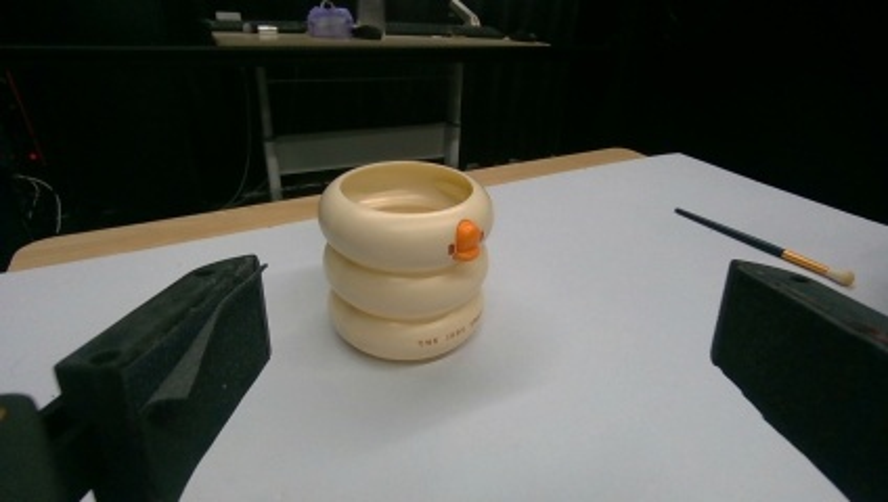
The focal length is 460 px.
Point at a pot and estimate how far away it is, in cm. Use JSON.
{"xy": [407, 260], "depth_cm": 23.6}
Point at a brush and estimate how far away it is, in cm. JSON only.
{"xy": [765, 247], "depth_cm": 42.4}
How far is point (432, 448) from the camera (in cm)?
22.7
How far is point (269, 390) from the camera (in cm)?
25.3
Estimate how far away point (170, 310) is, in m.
0.066
